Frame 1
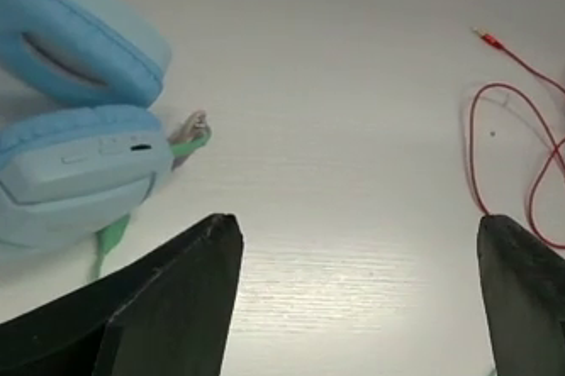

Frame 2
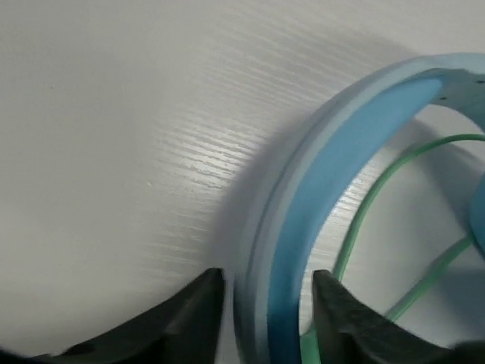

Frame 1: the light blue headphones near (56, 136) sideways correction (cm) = 16.3 left
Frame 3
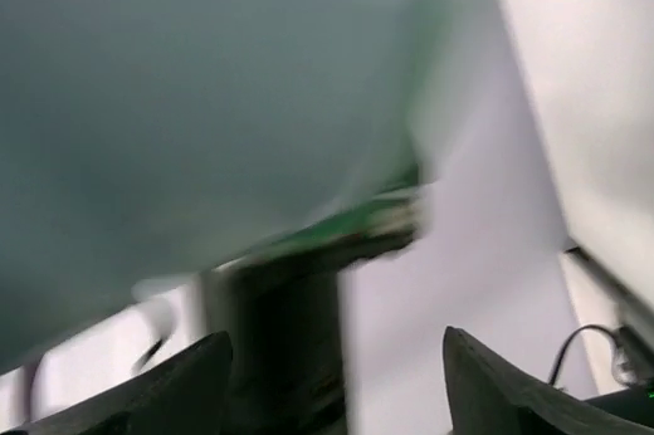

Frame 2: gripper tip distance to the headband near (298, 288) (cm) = 1.6
